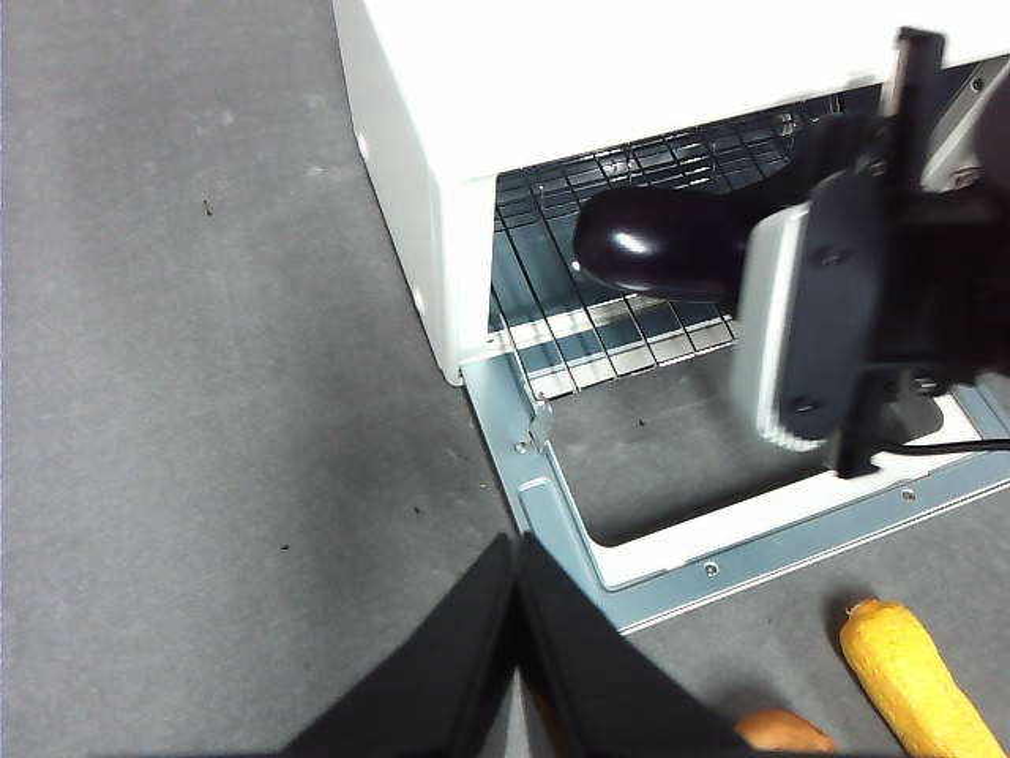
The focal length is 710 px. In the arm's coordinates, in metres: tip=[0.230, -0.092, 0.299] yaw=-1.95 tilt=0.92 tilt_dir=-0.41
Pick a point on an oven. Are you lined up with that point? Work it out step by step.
Oven: at (632, 65)
Where the gripper would land if it went straight down: (498, 737)
Offset right in the picture ≈ 0.047 m
Offset up in the picture ≈ 0.219 m
Picture right, in the arm's axes = (cos(yaw), sin(yaw)) = (cos(-1.95), sin(-1.95)) = (-0.370, -0.929)
Picture up, in the arm's axes = (-sin(yaw), cos(yaw)) = (0.929, -0.370)
Move = offset right × picture right + offset up × picture up = 0.047 × (-0.370, -0.929) + 0.219 × (0.929, -0.370) = (0.186, -0.125) m
New position = tip + move = (0.230, -0.092) + (0.186, -0.125) = (0.416, -0.217) m
Distance to move = √(0.186² + (-0.125)²) = 0.224 m
Lined up (within 0.02 m)? 0.224 ≥ 0.02, so no
